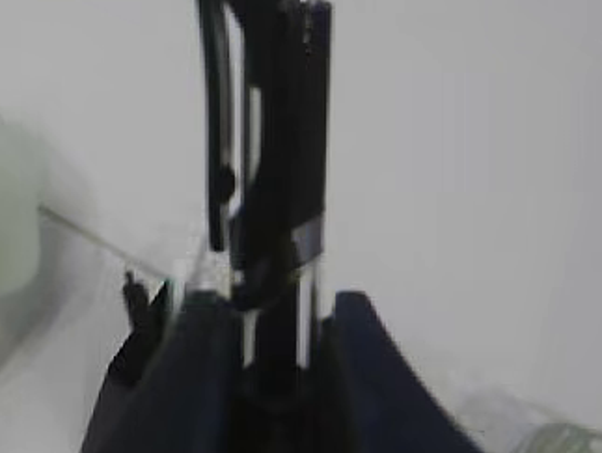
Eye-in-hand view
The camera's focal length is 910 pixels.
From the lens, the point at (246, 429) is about 10.6 cm away.
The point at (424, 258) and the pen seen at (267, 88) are 62.6 cm apart.
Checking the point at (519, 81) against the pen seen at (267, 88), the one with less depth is the pen seen at (267, 88).
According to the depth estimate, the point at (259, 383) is 10.7 cm from the camera.
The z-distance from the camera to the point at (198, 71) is 75.6 cm.
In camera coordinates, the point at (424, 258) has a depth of 71.2 cm.
